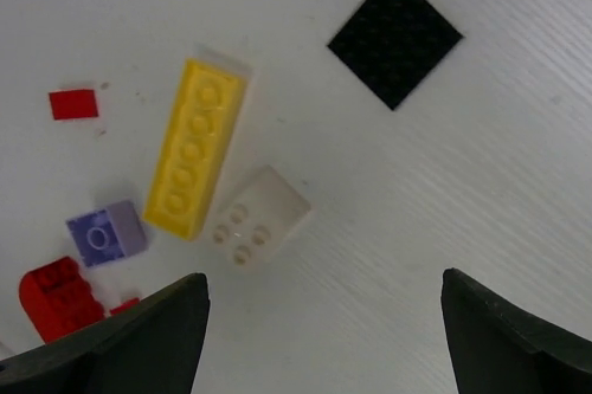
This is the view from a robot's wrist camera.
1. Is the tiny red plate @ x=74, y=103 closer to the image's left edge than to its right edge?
Yes
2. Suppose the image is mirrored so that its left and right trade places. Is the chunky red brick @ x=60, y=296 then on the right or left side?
Right
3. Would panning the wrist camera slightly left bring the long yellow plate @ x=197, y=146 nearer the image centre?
Yes
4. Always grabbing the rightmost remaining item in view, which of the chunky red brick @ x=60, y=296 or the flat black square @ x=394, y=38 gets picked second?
The chunky red brick
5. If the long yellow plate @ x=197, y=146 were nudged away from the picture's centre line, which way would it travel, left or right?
Left
